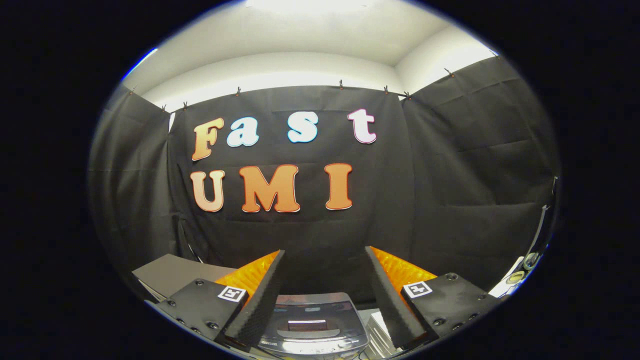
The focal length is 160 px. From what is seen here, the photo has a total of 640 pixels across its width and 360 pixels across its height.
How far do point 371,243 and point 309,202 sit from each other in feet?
1.779

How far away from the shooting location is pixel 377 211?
40.50 inches

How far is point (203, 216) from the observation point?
91.4 centimetres

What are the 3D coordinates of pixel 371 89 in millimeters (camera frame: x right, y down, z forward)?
(404, -909, 1118)

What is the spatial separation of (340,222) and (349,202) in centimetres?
16.1

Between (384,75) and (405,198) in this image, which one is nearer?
(405,198)

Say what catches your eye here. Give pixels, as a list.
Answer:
- washing machine [313, 325]

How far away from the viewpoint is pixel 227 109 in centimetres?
95.6

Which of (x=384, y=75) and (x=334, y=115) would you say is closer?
(x=334, y=115)

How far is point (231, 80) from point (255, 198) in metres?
1.338

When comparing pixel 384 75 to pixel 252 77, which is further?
pixel 384 75

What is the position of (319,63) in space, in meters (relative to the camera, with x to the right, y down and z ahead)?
(-0.058, -1.470, 1.260)

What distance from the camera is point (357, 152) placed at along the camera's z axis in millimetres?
1046

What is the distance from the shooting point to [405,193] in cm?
104.5

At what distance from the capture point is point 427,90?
0.879 metres

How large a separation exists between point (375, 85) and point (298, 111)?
1.007 meters

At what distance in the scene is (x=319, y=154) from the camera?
1.013 meters

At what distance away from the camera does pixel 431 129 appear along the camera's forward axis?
92.0 centimetres
